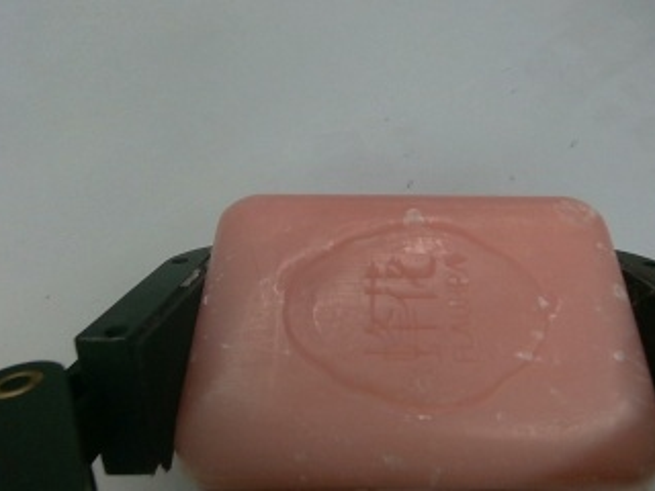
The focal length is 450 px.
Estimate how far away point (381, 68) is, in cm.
15.0
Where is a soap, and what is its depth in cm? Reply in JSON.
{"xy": [420, 340], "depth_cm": 6.9}
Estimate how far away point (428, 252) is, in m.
0.07
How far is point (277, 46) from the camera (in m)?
0.15
